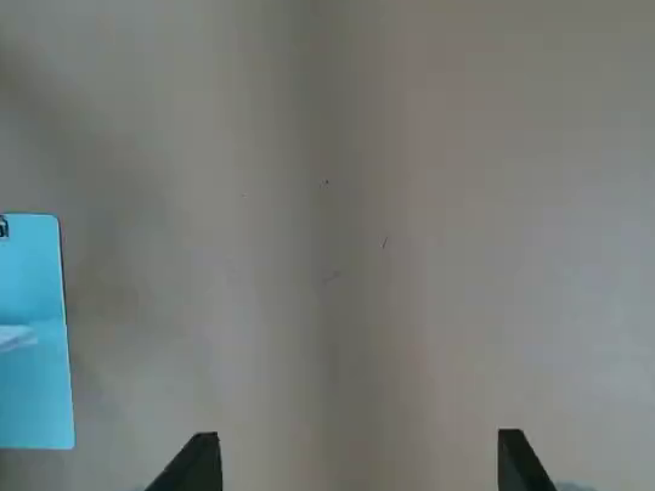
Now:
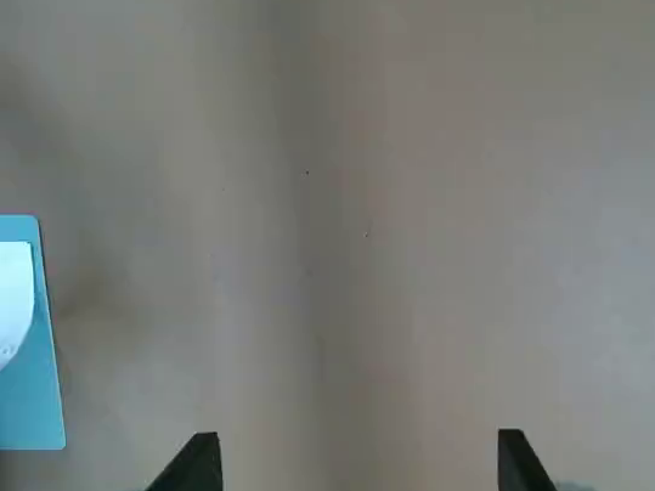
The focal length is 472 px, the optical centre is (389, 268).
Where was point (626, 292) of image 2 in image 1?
[638, 308]
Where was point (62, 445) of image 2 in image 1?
[71, 445]
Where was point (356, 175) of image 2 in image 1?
[375, 184]
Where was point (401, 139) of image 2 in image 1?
[421, 150]
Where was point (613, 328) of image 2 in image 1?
[623, 344]
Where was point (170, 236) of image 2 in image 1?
[188, 238]
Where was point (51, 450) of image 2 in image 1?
[58, 449]
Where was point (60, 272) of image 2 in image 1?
[76, 271]
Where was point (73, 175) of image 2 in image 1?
[95, 175]
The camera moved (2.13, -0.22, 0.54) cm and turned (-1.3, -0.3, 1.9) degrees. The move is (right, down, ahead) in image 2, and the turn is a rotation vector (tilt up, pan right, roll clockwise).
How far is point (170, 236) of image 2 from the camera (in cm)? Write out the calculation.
Match in image 1: (188, 238)
Lens distortion: small
Without the rotation = (188, 238) rotated by (1.3, 0.3, -1.9) degrees = (190, 234)
Shift in x = 190 − 170 = 20 px
Pixels from centre = 190 − 389 = -199 px
Depth = (focal length × move right − pixels from centre × move ahead) ÷ shift = (472 × 2.13 − (-199) × 0.54) ÷ 20 = (1005.36 − (-107.46)) ÷ 20 = 1112.82 ÷ 20 = 55.6 cm
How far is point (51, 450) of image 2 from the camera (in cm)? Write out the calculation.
Match in image 1: (58, 449)
Lens distortion: small
Without the rotation = (58, 449) rotated by (1.3, 0.3, -1.9) degrees = (70, 447)
Shift in x = 70 − 51 = 19 px
Pixels from centre = 70 − 389 = -319 px
Depth = (focal length × move right − pixels from centre × move ahead) ÷ shift = (472 × 2.13 − (-319) × 0.54) ÷ 19 = (1005.36 − (-172.26)) ÷ 19 = 1177.62 ÷ 19 = 62.0 cm
